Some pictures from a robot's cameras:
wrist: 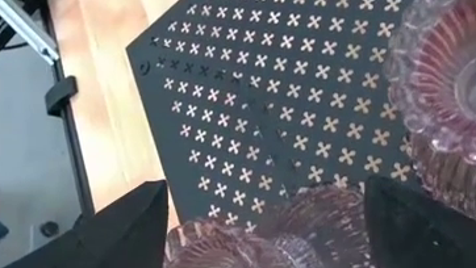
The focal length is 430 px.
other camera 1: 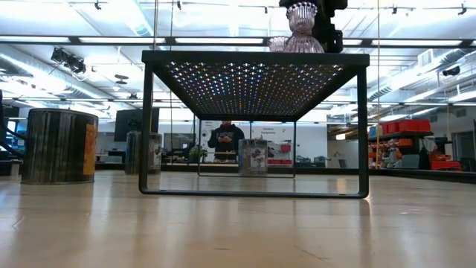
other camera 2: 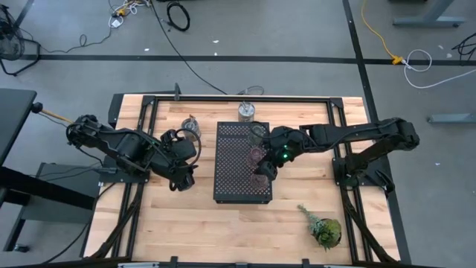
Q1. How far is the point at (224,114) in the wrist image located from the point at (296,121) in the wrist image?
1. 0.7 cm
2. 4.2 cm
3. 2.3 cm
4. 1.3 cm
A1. 2

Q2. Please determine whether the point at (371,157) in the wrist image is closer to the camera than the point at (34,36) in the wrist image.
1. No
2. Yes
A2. 2

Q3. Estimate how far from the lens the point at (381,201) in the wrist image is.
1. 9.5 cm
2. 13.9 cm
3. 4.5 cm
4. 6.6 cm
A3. 1

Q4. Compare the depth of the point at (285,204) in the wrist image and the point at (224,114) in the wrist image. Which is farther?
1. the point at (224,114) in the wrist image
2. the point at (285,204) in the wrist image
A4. 1

